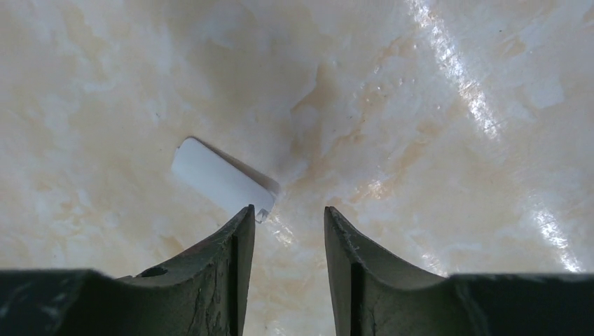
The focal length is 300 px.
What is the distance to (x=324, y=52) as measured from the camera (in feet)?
0.454

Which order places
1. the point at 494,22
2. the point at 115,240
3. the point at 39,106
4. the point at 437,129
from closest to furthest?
1. the point at 494,22
2. the point at 437,129
3. the point at 39,106
4. the point at 115,240

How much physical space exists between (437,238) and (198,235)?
0.145 m

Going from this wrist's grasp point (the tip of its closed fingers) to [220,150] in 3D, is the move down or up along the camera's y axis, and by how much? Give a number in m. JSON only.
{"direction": "up", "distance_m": 0.031}

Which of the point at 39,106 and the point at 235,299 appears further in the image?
the point at 39,106

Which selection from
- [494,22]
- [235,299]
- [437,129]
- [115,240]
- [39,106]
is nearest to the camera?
[235,299]

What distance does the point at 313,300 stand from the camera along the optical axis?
0.673ft

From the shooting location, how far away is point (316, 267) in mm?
192

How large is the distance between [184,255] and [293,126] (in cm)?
8.9

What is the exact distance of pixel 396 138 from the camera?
15.1cm

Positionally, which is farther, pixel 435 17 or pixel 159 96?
pixel 159 96

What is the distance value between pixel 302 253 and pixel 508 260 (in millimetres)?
119

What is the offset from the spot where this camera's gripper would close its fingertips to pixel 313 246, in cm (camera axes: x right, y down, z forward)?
(1.4, 2.7, 3.7)

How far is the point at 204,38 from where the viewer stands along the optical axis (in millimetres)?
143

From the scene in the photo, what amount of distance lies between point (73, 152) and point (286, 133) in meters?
0.133

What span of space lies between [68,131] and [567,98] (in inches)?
10.12

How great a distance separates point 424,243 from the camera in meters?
0.174

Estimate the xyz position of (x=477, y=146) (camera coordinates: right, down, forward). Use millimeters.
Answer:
(88, -11, 147)

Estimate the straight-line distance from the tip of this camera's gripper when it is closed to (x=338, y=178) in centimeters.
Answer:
3.4

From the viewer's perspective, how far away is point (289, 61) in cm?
14.2

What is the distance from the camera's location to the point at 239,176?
6.78 inches

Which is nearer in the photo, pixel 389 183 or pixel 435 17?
pixel 435 17

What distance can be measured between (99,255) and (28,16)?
0.154 meters

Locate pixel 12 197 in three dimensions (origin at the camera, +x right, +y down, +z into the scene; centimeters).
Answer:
(-19.4, 1.9, 20.4)

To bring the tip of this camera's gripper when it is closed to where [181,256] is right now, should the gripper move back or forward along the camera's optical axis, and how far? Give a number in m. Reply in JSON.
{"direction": "back", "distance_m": 0.063}

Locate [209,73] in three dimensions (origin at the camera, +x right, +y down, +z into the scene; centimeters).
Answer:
(-4.4, -4.8, 15.0)

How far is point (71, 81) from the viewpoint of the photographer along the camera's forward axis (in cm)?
16.2
